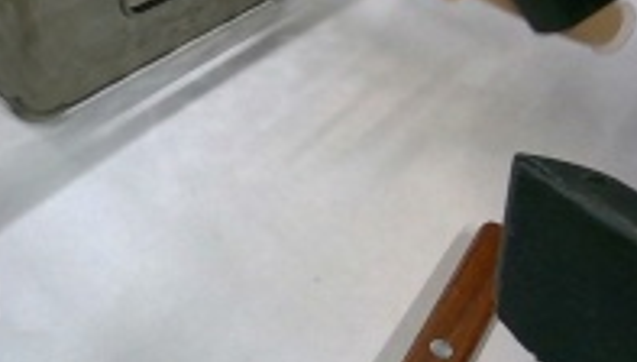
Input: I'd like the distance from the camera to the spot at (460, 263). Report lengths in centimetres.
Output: 22.7 centimetres
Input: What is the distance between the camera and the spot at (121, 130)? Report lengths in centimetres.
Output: 23.0 centimetres
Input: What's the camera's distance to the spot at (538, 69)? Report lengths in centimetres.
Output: 33.7 centimetres
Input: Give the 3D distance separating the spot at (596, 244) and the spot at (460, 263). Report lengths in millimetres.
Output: 139 millimetres
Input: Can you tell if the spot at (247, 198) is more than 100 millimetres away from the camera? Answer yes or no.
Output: Yes
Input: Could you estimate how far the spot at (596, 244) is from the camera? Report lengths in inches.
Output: 3.5 inches
